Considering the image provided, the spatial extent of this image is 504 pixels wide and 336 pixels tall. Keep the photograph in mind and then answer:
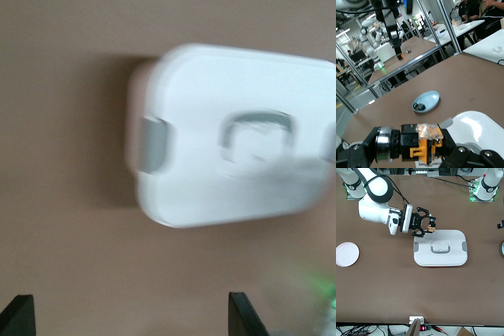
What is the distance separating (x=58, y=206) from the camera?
1.749ft

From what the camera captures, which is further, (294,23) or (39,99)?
(294,23)

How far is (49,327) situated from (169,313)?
25.8 centimetres

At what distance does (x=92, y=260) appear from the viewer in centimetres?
59.4

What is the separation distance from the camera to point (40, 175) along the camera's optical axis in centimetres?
50.5

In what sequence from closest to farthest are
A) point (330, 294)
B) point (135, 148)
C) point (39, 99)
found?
point (135, 148)
point (39, 99)
point (330, 294)

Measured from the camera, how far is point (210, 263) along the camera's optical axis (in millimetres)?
725

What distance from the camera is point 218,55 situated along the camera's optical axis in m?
0.395

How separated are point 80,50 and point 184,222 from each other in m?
0.288

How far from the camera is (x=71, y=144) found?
1.676 feet

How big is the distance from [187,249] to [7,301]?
0.350m

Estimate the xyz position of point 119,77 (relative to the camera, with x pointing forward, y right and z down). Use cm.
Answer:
(51.0, -7.5, -14.0)

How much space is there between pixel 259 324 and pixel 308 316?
1.014 meters

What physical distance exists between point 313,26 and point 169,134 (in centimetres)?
42.4

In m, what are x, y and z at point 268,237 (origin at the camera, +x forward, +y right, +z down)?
(0.775, 0.235, 0.164)

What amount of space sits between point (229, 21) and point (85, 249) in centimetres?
46.4

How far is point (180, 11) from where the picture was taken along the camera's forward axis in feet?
1.696

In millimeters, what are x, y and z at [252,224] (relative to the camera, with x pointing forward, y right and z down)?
(739, 188, 126)

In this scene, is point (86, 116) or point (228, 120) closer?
point (228, 120)

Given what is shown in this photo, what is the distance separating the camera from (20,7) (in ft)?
1.390

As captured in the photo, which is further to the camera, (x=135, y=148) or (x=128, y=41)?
(x=128, y=41)

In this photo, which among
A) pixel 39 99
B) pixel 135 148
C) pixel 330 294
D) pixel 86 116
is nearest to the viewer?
pixel 135 148

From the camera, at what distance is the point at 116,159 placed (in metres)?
0.551
